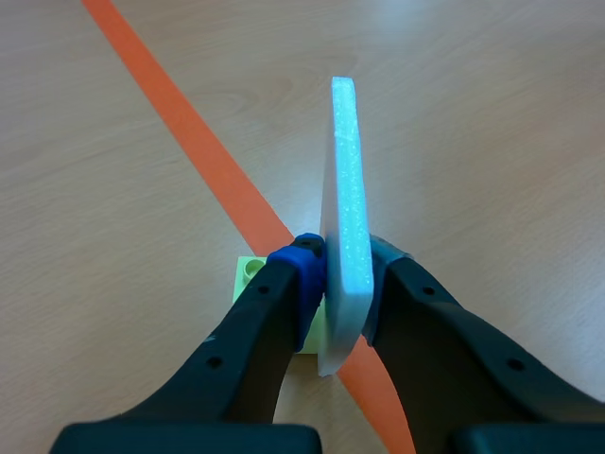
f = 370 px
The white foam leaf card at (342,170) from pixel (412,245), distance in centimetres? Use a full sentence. The Euclidean distance from the white foam leaf card at (342,170) to pixel (412,245) measures 9.0 cm.
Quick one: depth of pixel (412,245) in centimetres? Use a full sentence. The range from the camera to pixel (412,245) is 17.1 cm.
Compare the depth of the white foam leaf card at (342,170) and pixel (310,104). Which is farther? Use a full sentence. Between pixel (310,104) and the white foam leaf card at (342,170), the one that lies farther from the camera is pixel (310,104).
